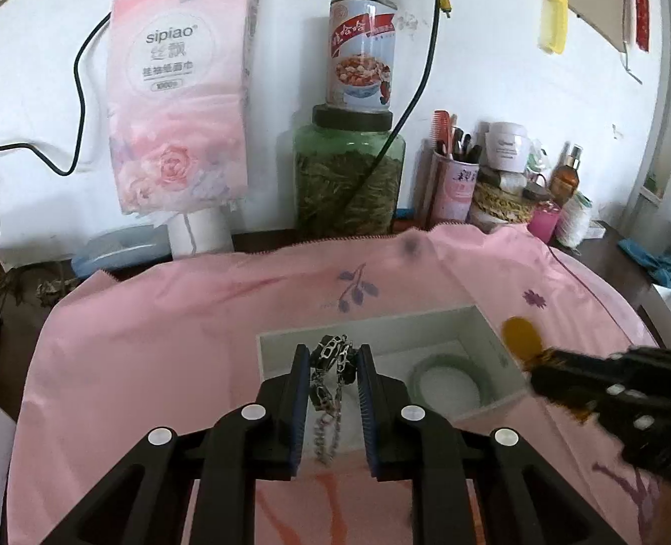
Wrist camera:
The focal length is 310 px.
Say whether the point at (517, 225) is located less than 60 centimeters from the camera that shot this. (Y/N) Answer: Y
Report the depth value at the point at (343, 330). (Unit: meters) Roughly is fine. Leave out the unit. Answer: 0.23
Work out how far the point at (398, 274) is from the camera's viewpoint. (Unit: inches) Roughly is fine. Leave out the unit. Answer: 14
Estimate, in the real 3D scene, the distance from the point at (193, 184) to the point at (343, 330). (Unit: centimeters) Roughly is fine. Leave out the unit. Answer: 18
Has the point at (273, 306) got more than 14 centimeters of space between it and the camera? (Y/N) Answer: Y
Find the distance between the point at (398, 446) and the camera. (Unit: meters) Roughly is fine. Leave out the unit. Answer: 0.07
